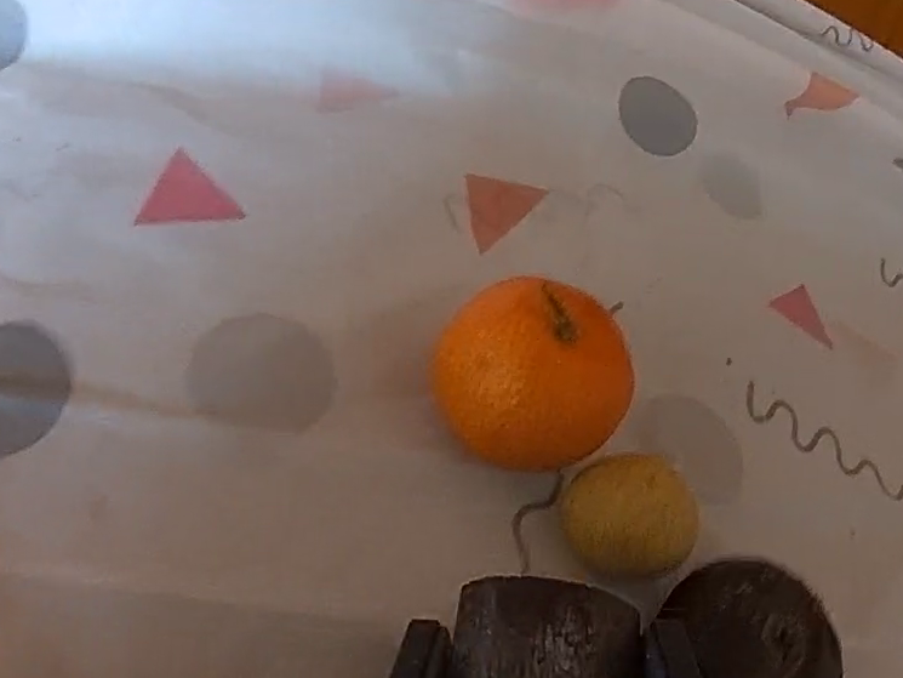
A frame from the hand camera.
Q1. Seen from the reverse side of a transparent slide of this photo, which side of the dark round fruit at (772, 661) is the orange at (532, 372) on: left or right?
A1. Right.

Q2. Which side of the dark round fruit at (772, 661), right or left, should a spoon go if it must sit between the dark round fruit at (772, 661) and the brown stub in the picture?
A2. Left.

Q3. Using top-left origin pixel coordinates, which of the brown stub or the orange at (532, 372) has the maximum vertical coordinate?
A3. The brown stub.

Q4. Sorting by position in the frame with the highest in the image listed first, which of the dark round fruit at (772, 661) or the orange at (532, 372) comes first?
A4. The orange.

